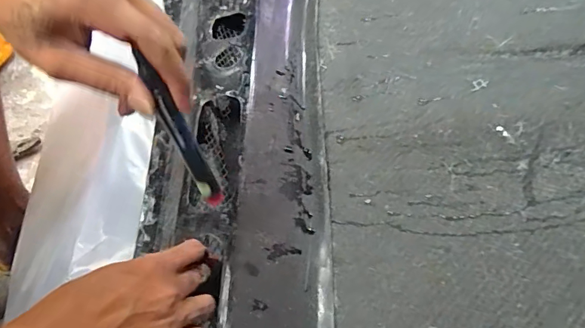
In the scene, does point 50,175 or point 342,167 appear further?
point 50,175

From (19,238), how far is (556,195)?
2.134 ft

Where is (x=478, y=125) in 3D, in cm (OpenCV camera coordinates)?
(18.6, -3.9, 45.8)

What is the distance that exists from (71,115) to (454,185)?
50.2cm

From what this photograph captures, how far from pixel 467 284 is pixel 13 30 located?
0.398 m

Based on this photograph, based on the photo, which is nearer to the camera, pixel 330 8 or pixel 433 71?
pixel 433 71

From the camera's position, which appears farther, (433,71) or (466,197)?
(433,71)

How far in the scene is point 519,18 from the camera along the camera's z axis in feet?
1.665

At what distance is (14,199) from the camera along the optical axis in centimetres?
56.8

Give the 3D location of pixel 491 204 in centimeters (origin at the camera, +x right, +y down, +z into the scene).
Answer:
(19.1, 3.9, 44.1)

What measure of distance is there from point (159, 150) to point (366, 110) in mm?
236

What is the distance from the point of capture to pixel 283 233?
0.390 metres

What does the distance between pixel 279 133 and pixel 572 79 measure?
300mm

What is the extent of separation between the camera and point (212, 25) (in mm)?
520

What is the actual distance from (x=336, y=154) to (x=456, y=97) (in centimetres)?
13.9

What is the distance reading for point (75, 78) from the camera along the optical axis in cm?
25.2

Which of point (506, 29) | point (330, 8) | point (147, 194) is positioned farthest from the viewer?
point (330, 8)

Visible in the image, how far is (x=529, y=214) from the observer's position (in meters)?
0.435

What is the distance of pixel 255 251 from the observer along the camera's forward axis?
368mm

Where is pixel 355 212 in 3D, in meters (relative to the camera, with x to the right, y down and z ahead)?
(0.061, 0.047, 0.434)

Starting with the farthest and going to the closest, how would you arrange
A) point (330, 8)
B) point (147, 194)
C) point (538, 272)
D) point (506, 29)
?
point (330, 8) > point (506, 29) > point (147, 194) > point (538, 272)

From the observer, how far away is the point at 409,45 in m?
0.520

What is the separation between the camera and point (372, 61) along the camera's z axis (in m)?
0.515
